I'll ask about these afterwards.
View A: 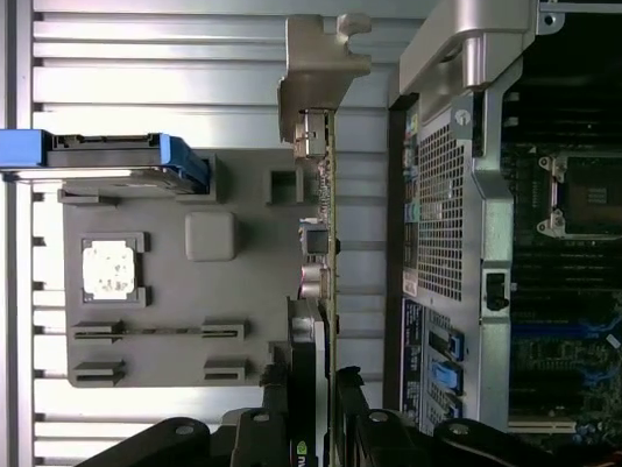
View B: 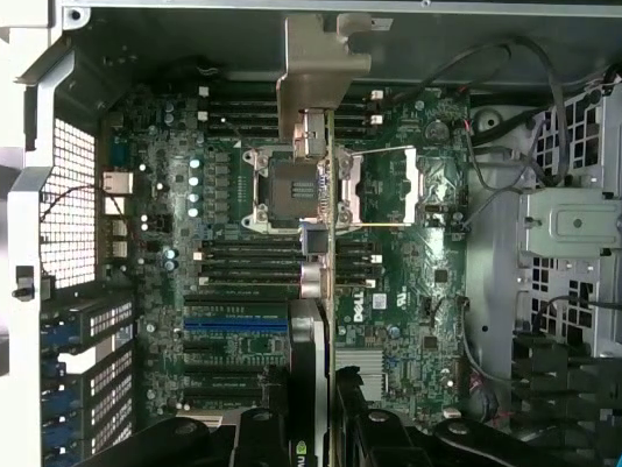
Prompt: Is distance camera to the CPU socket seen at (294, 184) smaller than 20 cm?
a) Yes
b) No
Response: b

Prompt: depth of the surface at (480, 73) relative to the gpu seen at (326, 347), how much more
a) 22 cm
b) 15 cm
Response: a

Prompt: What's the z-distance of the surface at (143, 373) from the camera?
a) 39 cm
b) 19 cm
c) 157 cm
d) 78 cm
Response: a

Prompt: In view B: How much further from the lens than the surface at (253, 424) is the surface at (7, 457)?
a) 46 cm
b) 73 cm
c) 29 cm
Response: c

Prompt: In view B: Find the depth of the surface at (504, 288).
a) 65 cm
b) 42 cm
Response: b

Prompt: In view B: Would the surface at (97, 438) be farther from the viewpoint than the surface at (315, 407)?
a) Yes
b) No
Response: a

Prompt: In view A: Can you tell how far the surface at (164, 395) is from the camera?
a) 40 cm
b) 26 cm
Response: a

